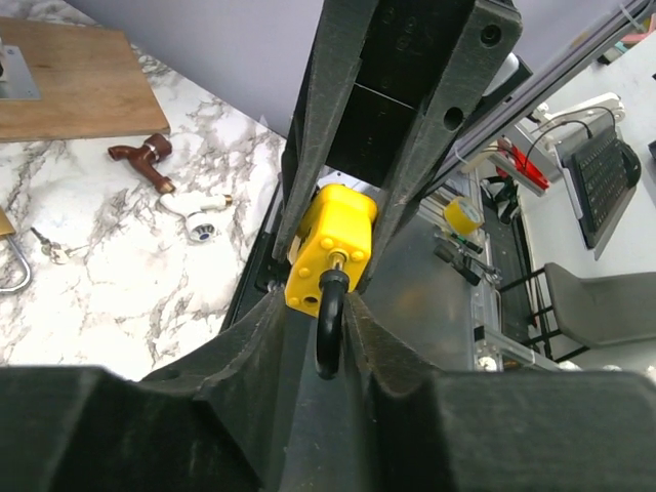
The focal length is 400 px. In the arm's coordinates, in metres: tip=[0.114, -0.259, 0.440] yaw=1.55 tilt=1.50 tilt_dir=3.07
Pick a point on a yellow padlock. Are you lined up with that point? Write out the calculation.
Yellow padlock: at (335, 226)
Spot straight below the gripper: (313, 301)
Offset right in the image ~ 0.000 m
Offset up in the image ~ 0.024 m
Image right, in the arm's axes = (cos(yaw), sin(yaw)) = (cos(1.55), sin(1.55)) = (0.021, 1.000)
Image up, in the arm's axes = (-sin(yaw), cos(yaw)) = (-1.000, 0.021)
Move = offset right * image right + offset up * image up = 0.000 * (0.021, 1.000) + 0.024 * (-1.000, 0.021) = (-0.024, 0.001) m
Target = tip + move = (0.114, -0.259) + (-0.024, 0.001) = (0.090, -0.258) m
Distance to move = sqrt((-0.024)**2 + 0.001**2) = 0.024 m
Lined up (within 0.02 m)? 0.024 >= 0.02, so no
